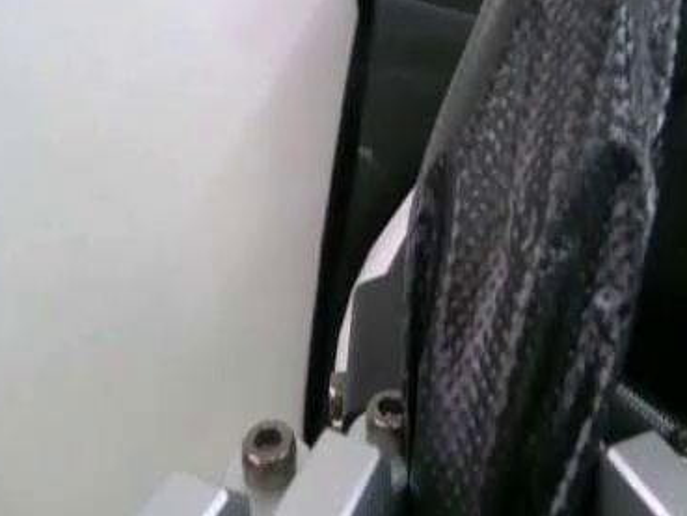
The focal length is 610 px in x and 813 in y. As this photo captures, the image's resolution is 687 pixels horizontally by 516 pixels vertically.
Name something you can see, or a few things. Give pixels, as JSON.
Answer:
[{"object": "black garbage bag", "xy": [540, 377]}]

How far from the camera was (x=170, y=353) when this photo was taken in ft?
1.272

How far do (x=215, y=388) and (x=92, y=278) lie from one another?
0.092 m

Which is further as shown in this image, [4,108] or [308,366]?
[308,366]

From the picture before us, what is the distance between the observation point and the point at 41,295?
36.0 centimetres

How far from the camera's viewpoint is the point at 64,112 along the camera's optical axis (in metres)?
0.332

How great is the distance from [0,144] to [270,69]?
0.476 feet

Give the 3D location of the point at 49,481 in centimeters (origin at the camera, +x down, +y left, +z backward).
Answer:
(10.8, 18.8, -39.9)

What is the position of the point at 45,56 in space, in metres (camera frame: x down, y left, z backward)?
(-0.078, 0.153, -0.322)

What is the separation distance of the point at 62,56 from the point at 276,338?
174 millimetres

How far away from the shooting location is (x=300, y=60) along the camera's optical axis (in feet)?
1.140

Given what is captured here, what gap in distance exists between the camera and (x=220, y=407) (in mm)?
407

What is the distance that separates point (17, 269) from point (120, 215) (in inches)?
2.40

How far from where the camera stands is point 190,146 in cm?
35.0

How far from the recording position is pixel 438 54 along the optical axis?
0.323m

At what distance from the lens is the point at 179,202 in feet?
1.176
